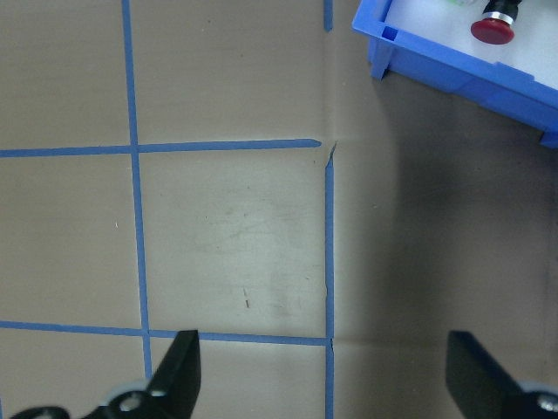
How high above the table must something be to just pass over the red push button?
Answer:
1.5 inches
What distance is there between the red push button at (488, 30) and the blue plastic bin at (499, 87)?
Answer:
5.0 inches
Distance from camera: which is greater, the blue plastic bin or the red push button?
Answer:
The red push button
